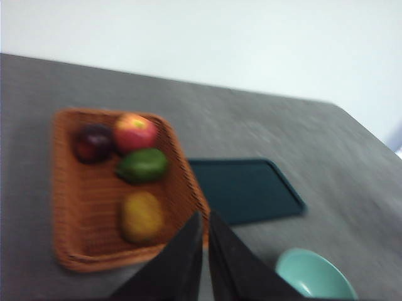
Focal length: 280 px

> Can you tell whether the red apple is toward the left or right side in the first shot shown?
Left.
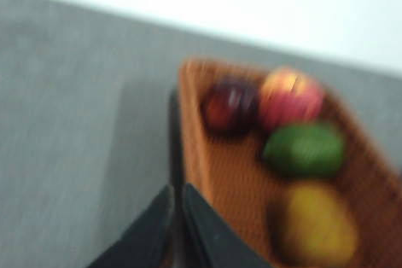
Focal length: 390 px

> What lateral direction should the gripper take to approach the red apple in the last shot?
Right.
